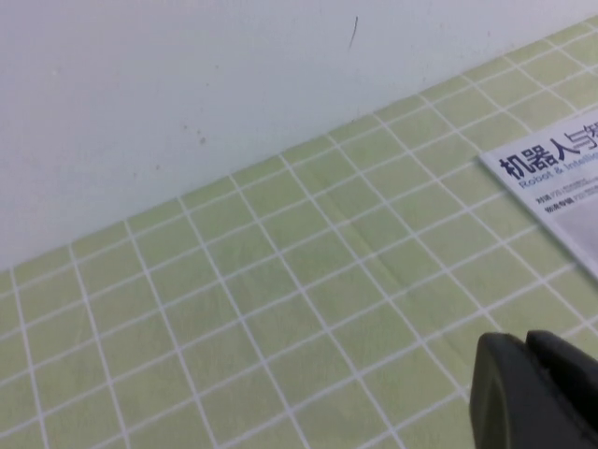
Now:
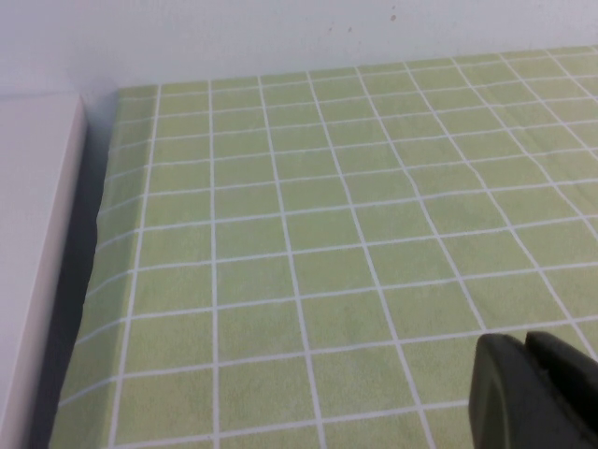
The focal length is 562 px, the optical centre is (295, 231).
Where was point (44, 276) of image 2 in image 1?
out of view
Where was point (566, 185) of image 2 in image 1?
[432, 342]
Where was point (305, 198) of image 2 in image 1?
out of view
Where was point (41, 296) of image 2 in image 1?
out of view
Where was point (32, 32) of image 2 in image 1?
out of view
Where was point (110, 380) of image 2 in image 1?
out of view
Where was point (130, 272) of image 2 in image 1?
out of view
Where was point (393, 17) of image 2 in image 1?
[202, 140]
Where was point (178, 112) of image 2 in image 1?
out of view
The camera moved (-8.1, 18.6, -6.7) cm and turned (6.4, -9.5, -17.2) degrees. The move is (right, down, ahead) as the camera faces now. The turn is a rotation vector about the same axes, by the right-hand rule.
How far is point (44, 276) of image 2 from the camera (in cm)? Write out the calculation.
In image 1: out of view, so can't triangulate
Depth by eye ≈ 38.9 cm
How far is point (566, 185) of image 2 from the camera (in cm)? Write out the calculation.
In image 1: (432, 342)
Lens distortion: small
Without the rotation = (432, 342) rotated by (-6.4, 9.5, 17.2) degrees = (488, 470)
Disparity in y = 470 - 185 = 285 px
Pixels from centre = 470 - 231 = 239 px
Depth = (focal length · move down - pixels from centre · move ahead) / disparity = (562 · 18.6 - 239 · (-6.7)) / 285 = (10453.2 - (-1601.3)) / 285 = 12054.5 / 285 = 42.3 cm
